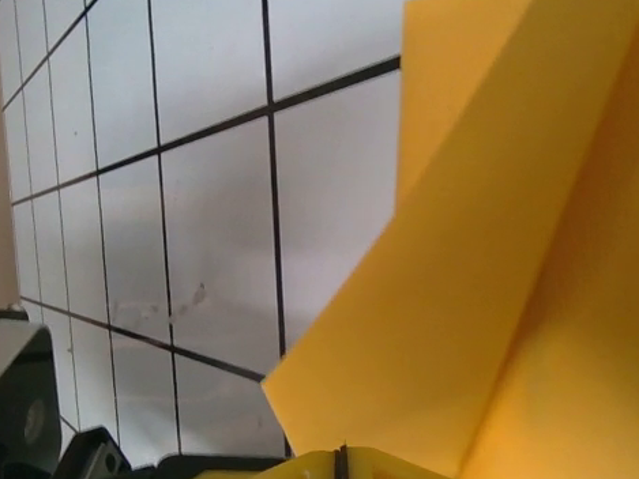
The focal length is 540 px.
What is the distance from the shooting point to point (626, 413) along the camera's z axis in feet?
0.334

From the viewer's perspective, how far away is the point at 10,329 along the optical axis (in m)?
0.116

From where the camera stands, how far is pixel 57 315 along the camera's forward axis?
1.511ft

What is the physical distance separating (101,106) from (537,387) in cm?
30.7

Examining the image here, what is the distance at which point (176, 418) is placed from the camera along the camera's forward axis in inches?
10.86

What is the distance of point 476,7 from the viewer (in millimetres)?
125

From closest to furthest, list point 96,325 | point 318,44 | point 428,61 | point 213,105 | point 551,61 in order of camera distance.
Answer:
point 551,61, point 428,61, point 318,44, point 213,105, point 96,325

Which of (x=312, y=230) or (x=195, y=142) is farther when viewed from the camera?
(x=195, y=142)

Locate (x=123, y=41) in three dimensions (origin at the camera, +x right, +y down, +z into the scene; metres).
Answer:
(-0.106, -0.107, 0.301)

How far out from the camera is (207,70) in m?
0.229

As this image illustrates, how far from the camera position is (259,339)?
20.8 cm

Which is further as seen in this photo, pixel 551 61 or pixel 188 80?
pixel 188 80

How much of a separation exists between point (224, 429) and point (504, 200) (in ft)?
0.575

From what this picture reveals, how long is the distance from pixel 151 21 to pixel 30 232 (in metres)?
0.337

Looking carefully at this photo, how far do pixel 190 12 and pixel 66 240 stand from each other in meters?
0.253

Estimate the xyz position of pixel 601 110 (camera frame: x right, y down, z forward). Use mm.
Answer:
(54, -25, 103)

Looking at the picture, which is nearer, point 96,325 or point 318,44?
point 318,44

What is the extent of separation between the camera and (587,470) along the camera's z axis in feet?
0.354

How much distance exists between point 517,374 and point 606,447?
2.3 cm

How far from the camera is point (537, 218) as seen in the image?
0.360ft

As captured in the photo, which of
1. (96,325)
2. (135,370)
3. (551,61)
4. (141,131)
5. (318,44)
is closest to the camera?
(551,61)

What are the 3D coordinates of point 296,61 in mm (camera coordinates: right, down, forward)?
(-7, -58, 181)

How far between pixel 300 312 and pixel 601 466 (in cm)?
10.5
